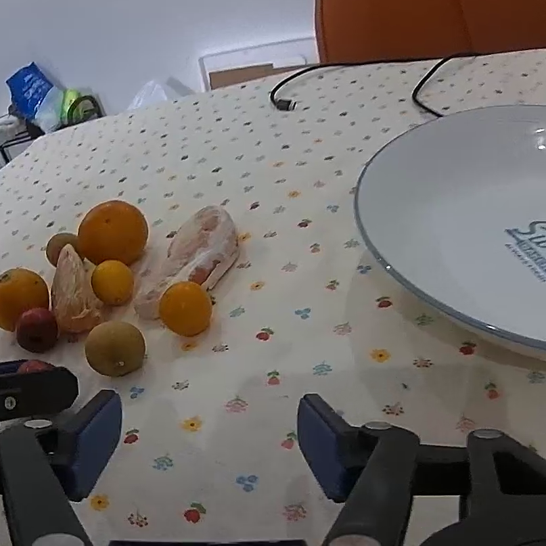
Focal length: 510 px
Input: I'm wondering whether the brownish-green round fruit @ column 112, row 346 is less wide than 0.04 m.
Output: Yes.
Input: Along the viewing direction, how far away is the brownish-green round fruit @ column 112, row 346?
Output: About 0.224 m.
